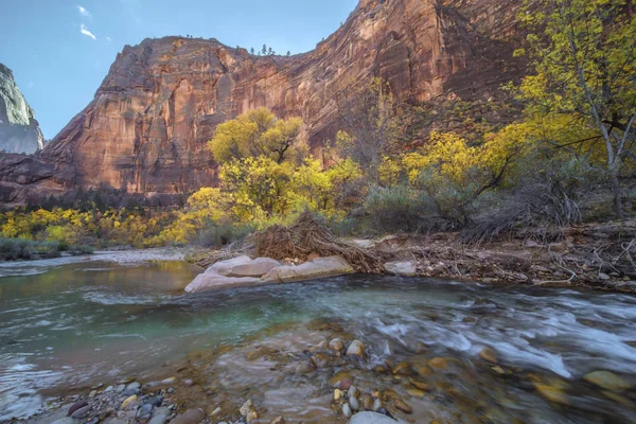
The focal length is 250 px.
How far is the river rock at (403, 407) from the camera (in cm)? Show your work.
Opposite edges: (393, 401), (412, 412)
Real size: about 13.5 cm
Size in pixels = sqrt((412 - 393)^2 + (412 - 401)^2) = 22 px
Depth = focal length * real size / size in pixels = 250 * 13.5 / 22 = 153.4 cm
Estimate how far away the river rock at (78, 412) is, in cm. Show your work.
Opposite edges: (73, 418), (90, 404)
Real size: about 13.7 cm
Size in pixels = sqrt((90 - 73)^2 + (418 - 404)^2) = 22 px
Depth = focal length * real size / size in pixels = 250 * 13.7 / 22 = 155.7 cm
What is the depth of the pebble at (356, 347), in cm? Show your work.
Opposite edges: (346, 348), (365, 348)
Real size: about 17.1 cm
Size in pixels = 365 - 346 = 19 px
Depth = focal length * real size / size in pixels = 250 * 17.1 / 19 = 225.0 cm
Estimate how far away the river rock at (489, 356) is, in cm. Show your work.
Opposite edges: (480, 351), (498, 360)
Real size: about 17.8 cm
Size in pixels = sqrt((498 - 480)^2 + (360 - 351)^2) = 20 px
Depth = focal length * real size / size in pixels = 250 * 17.8 / 20 = 222.5 cm
